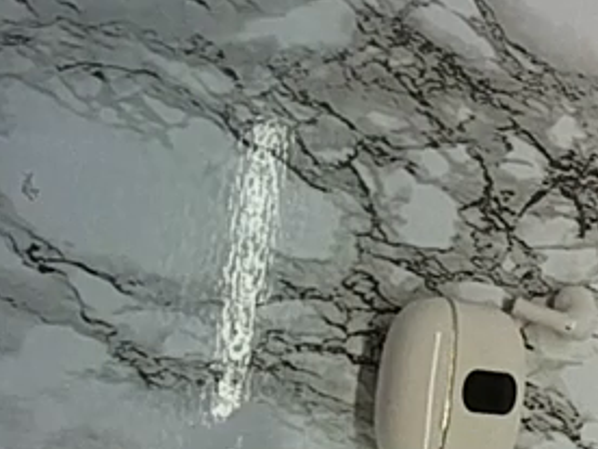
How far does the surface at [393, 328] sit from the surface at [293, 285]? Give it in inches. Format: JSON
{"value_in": 1.2}

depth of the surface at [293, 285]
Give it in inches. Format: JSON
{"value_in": 8.5}

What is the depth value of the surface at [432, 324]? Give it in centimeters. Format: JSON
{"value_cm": 20.2}

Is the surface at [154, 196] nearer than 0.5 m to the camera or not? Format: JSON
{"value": true}

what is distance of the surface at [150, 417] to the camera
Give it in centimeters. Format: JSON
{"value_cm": 19.5}

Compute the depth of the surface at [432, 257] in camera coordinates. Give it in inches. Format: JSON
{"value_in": 9.0}

